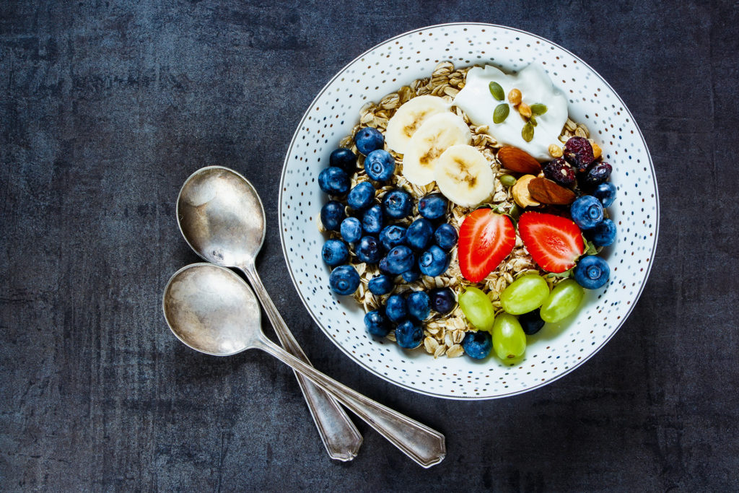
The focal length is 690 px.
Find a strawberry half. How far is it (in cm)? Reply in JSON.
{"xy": [484, 243], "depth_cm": 37.1}
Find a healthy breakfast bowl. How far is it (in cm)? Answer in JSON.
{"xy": [478, 198], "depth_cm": 38.2}
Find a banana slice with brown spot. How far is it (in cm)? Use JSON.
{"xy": [432, 146], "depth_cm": 38.3}
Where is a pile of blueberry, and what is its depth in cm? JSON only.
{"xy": [385, 238], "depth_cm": 38.0}
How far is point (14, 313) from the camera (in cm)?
43.9
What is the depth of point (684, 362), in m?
0.43
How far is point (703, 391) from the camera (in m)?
0.43
